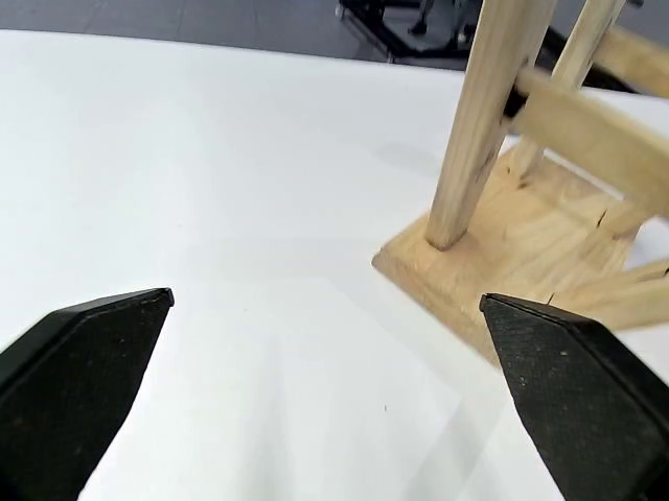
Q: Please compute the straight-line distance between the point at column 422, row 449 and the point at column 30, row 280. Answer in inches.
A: Looks like 10.0 in.
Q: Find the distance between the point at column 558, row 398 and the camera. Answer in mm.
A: Approximately 66 mm.
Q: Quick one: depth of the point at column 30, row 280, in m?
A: Approximately 0.195 m.
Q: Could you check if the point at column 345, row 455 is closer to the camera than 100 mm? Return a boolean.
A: False
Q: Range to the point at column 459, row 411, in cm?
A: Somewhere near 18.9 cm.
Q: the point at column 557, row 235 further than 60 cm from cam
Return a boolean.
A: False
